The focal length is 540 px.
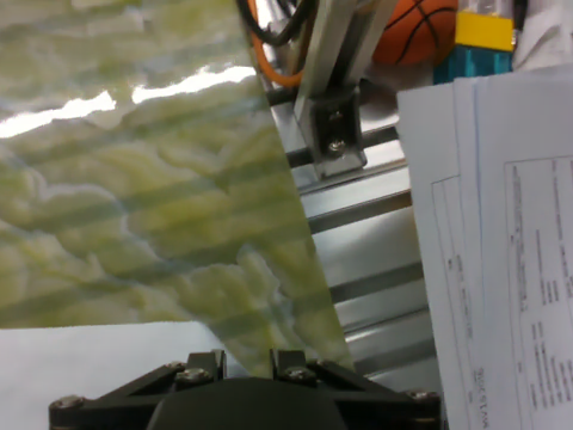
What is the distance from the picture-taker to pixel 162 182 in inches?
11.66

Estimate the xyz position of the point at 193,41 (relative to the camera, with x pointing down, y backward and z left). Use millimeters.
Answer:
(-104, -319, 55)

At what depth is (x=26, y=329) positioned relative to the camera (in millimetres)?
268

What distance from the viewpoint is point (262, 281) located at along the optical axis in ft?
0.95

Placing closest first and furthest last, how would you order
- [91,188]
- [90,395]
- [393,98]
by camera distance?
[90,395]
[91,188]
[393,98]

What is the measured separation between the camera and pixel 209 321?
280 millimetres

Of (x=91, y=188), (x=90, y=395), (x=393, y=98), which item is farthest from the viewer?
(x=393, y=98)

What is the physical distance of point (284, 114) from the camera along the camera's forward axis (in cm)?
31.6

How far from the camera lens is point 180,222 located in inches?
11.48

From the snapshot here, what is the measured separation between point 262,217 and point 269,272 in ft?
0.10

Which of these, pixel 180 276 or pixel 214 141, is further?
pixel 214 141

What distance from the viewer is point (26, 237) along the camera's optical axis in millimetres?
280

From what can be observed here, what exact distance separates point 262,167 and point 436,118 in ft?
0.33

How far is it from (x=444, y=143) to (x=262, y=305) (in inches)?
4.80

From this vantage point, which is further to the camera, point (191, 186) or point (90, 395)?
point (191, 186)

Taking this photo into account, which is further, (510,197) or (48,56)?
(48,56)

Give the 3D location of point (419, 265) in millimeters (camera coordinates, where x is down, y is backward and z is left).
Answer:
(28, -302, -73)

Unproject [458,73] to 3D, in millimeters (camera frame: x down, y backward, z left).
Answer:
(-79, -306, -96)

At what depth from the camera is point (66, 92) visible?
11.91 inches

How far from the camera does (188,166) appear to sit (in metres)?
0.30

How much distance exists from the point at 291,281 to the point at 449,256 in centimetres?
8.4

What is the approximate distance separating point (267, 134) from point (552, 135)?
0.15 meters

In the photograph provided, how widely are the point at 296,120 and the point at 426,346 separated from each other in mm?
144
